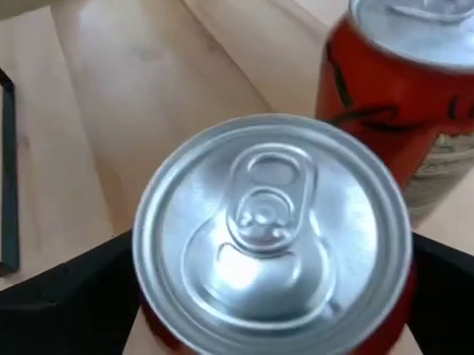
Reading the image from its right edge, does the silver can at (x=272, y=232) come later than the red can at (x=434, y=63)?
yes
To get the silver can at (x=272, y=232) sliding toward the red can at (x=434, y=63), which side of it do I hit, left or right, camera view?
left
Taking the top-left corner as the origin, which would have the maximum y pixel coordinate, the red can at (x=434, y=63) or the silver can at (x=272, y=232)?
the silver can
